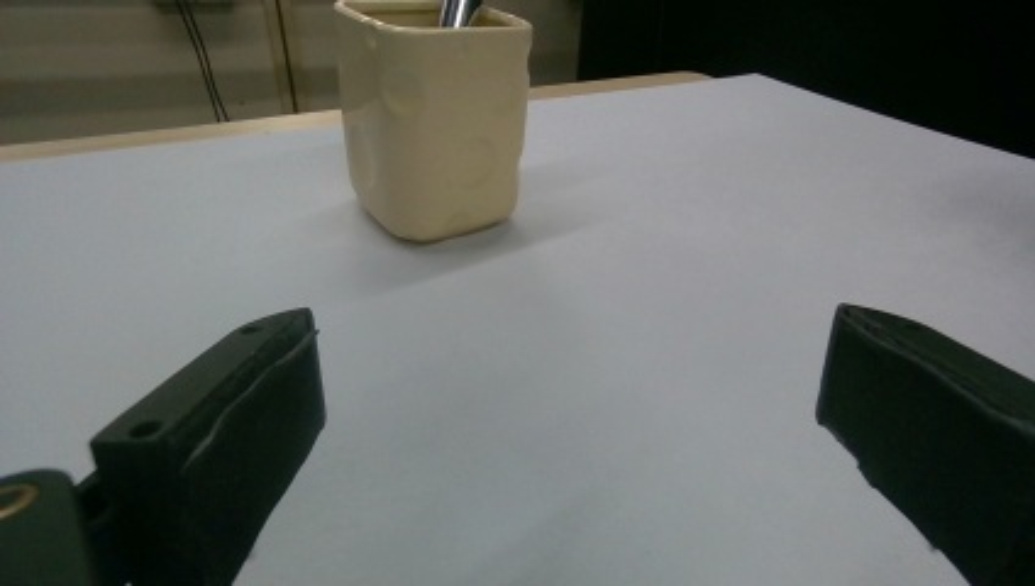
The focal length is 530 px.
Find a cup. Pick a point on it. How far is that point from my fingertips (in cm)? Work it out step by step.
Where the fingertips would meet: at (563, 328), depth ≈ 11.4 cm
Cup: at (435, 115), depth ≈ 24.6 cm
Ahead = object depth − fingertip depth = 24.6 − 11.4 = 13.2 cm
Right of the fingertips ≈ -4.8 cm
Down from the fingertips ≈ -9.0 cm
Distance = √(ahead² + right² + down²) = √(13.2² + (-4.8)² + (-9.0)²) = 16.7 cm
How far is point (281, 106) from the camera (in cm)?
140.2
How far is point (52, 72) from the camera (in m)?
1.08
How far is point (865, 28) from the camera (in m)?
0.98
